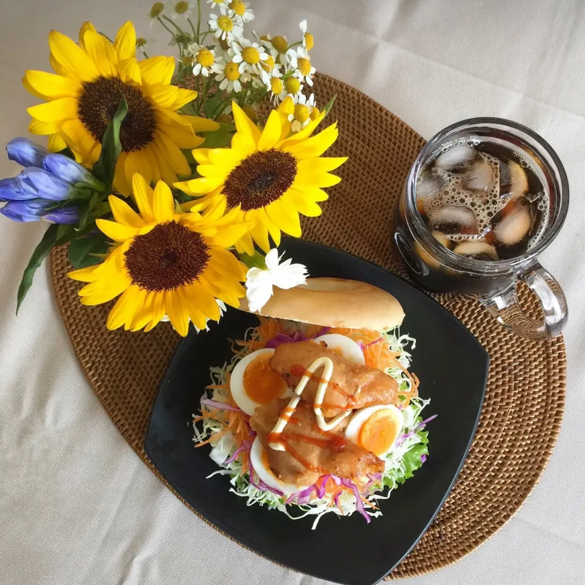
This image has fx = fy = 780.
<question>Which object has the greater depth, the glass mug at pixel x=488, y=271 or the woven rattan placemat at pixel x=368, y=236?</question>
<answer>The woven rattan placemat.</answer>
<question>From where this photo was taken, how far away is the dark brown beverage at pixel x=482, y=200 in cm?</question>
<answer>42.1 cm.</answer>
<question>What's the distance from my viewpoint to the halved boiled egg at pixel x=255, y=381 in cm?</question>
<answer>44.6 cm.</answer>
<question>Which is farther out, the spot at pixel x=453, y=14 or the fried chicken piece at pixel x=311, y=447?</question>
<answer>The spot at pixel x=453, y=14.</answer>
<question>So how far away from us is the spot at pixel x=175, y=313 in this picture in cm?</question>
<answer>35.7 cm.</answer>
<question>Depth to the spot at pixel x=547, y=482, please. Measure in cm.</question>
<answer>49.1 cm.</answer>
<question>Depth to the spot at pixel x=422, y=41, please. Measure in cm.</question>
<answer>52.6 cm.</answer>
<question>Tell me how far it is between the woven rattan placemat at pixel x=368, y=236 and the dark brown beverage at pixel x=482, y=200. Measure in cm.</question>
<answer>8.4 cm.</answer>
